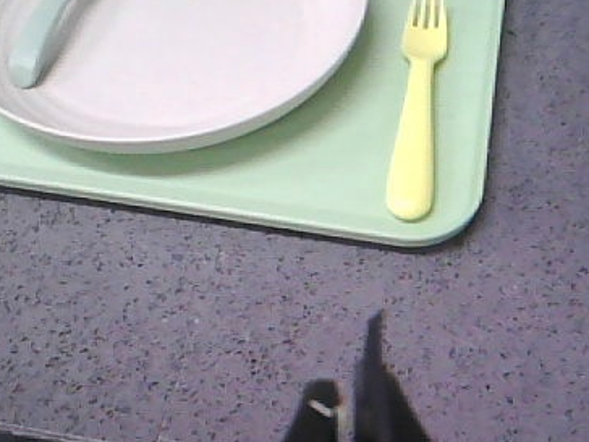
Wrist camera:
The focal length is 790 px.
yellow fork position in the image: <419, 102>
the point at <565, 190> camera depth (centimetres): 38
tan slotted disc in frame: no
